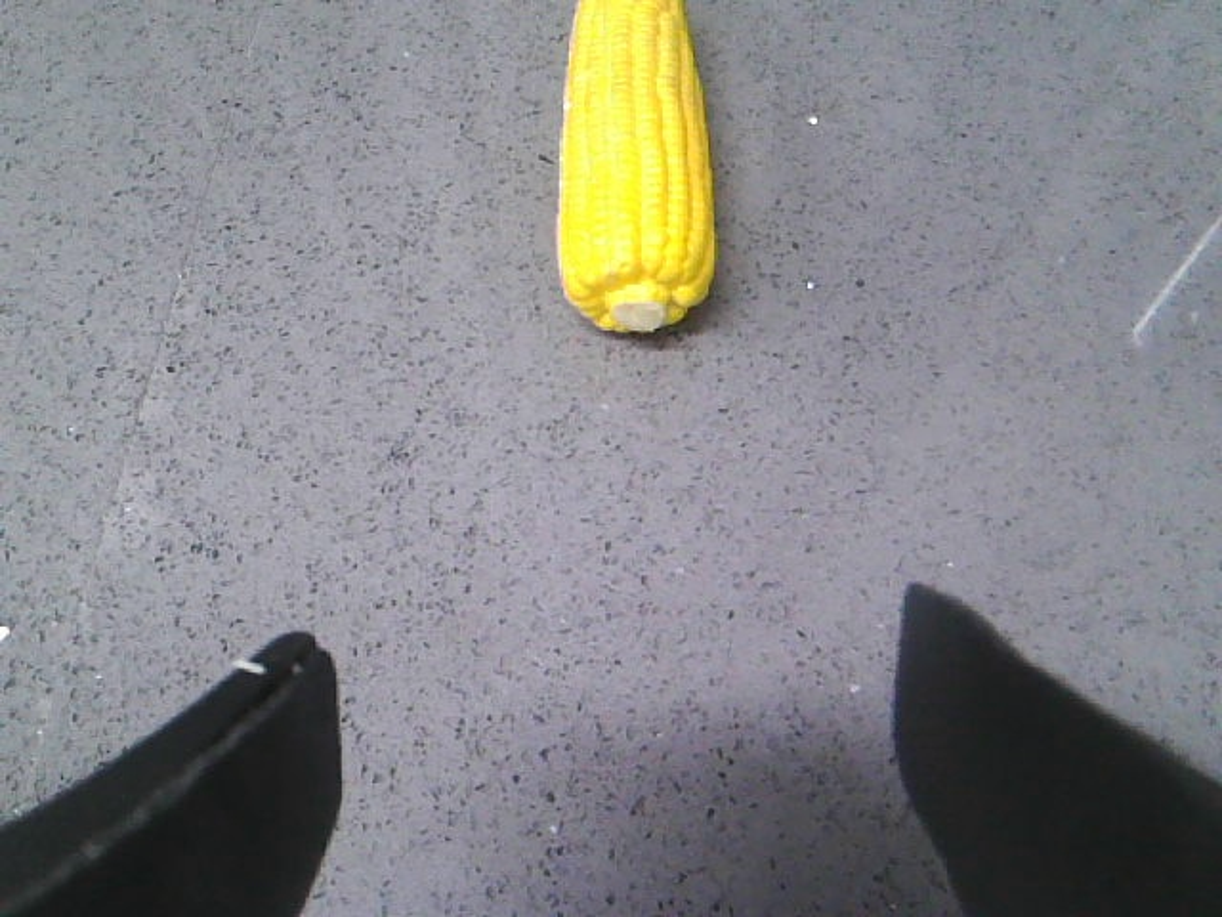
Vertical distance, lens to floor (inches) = 10.4
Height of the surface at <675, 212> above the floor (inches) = 1.6
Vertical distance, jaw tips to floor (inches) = 5.8
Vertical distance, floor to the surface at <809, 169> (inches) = 0.0
